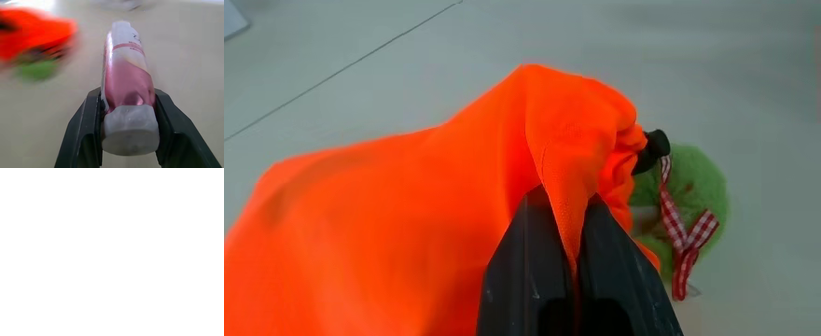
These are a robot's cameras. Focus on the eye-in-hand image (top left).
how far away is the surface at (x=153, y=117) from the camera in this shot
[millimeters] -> 62 mm.
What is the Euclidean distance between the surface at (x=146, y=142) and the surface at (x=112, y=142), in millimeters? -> 16 mm.
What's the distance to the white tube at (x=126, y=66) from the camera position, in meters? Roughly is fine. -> 0.08 m.
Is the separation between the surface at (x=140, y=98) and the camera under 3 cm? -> No.
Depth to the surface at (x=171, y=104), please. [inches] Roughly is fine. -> 3 in.
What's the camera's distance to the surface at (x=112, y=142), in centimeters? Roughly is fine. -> 6 cm.
